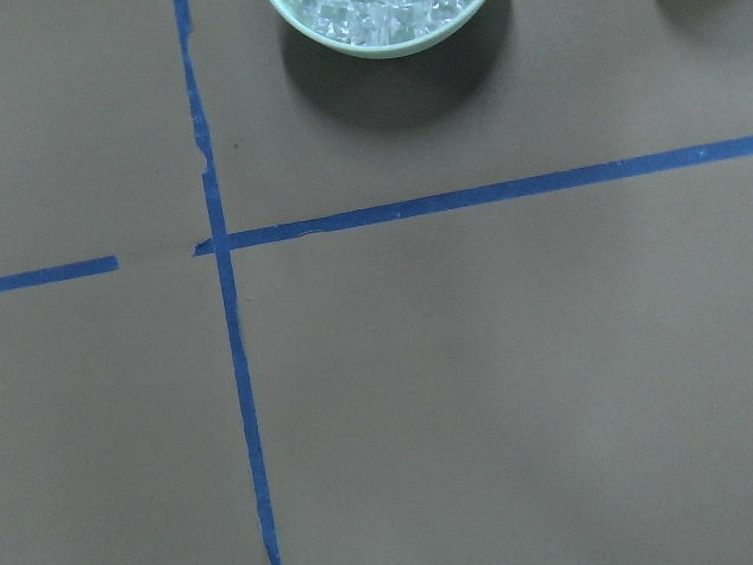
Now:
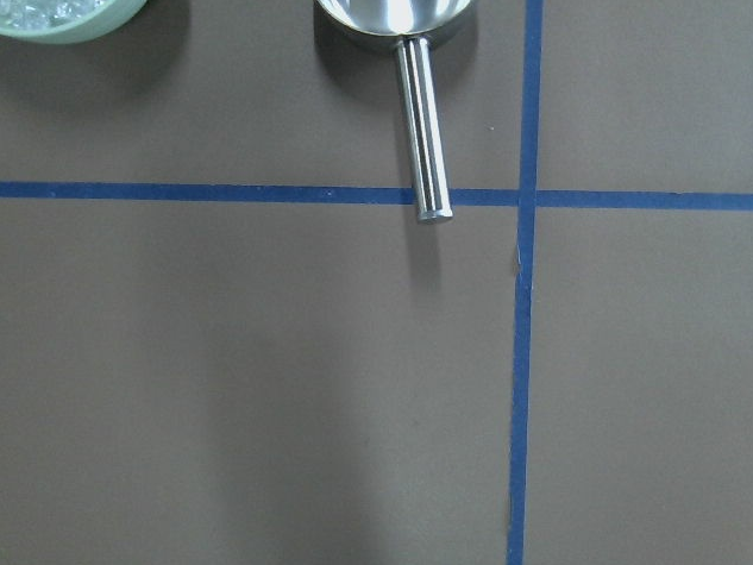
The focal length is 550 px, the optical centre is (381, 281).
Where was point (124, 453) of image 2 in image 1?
[516, 469]
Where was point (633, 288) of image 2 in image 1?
out of view
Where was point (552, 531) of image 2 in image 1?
out of view
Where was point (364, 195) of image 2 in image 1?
[741, 147]
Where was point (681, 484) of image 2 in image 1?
out of view
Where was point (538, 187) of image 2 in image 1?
out of view
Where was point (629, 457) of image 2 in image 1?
out of view
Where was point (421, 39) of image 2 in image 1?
out of view
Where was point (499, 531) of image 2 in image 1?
out of view
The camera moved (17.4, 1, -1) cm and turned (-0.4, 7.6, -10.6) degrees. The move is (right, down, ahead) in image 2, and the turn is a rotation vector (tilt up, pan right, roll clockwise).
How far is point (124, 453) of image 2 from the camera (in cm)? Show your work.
In image 1: (516, 469)
Lens distortion: small
Without the rotation = (516, 469) rotated by (0.4, -7.6, 10.6) degrees = (405, 476)
Shift in x = 405 − 124 = 281 px
Pixels from centre = 405 − 381 = 24 px
Depth = (focal length × move right − pixels from centre × move ahead) / shift = (550 × 17.4 − 24 × (-1)) / 281 = (9570 − (-24)) / 281 = 9594 / 281 = 34.1 cm
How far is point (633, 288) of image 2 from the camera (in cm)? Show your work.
In image 1: out of view, so can't triangulate
Depth by eye ≈ 32.8 cm
